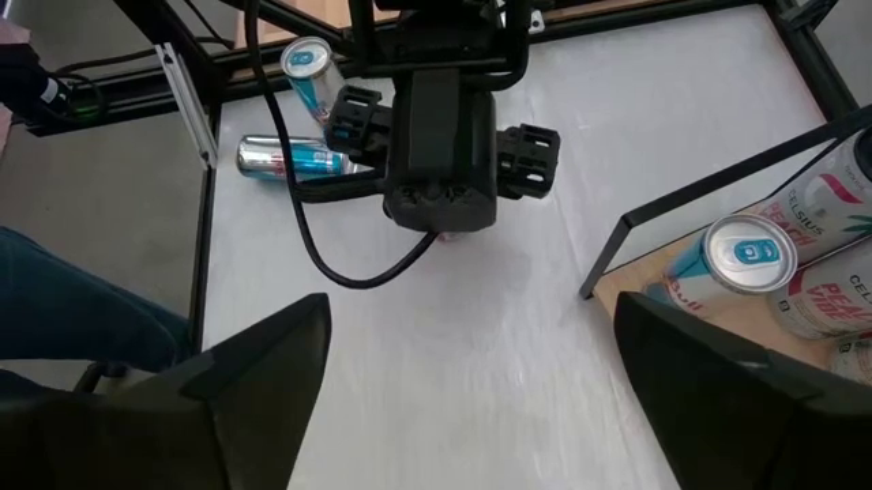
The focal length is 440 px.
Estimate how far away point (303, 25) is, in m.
0.508
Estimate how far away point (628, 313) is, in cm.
10.1
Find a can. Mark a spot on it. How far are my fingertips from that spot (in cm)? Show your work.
Where the fingertips would meet: pixel (475, 319), depth ≈ 10.9 cm
Can: pixel (309, 68), depth ≈ 42.9 cm
Forward = object depth - fingertip depth = 42.9 - 10.9 = 32.0 cm
Right of the fingertips ≈ -13.0 cm
Down from the fingertips ≈ -19.0 cm
Distance = √(forward² + right² + down²) = √(32.0² + (-13.0)² + (-19.0)²) = 39.4 cm
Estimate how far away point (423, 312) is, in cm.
46.5
